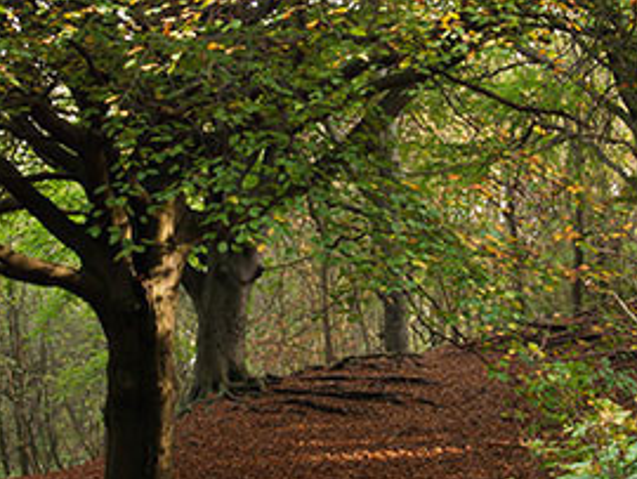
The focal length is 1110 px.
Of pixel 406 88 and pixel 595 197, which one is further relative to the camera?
pixel 406 88

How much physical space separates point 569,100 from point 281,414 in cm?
698

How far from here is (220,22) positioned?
31.6 feet

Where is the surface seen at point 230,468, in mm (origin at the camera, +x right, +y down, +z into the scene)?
(-1190, 3069, 15225)

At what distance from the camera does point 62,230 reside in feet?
38.9

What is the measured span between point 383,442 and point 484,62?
232 inches

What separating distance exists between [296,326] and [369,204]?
2193 centimetres

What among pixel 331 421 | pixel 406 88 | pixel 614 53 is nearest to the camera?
pixel 614 53

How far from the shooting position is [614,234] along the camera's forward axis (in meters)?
9.06

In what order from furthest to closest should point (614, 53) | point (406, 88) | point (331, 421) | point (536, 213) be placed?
1. point (331, 421)
2. point (406, 88)
3. point (536, 213)
4. point (614, 53)

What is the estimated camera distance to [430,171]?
43.3 feet

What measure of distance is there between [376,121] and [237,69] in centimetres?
226

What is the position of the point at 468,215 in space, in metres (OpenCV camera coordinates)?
(1.87, -0.30, 13.82)

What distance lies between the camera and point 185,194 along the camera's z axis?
11.4 meters

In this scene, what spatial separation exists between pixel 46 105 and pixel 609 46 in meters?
5.34

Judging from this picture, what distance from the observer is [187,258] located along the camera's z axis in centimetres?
1218

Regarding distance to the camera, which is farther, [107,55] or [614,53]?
[107,55]

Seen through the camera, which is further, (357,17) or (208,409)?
(208,409)

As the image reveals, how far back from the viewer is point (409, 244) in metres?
10.7

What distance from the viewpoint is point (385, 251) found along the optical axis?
1091 centimetres

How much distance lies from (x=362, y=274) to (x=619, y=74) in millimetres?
3076

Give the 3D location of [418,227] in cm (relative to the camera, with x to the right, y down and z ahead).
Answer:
(97, -12, 1073)

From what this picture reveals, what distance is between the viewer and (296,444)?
16.0m
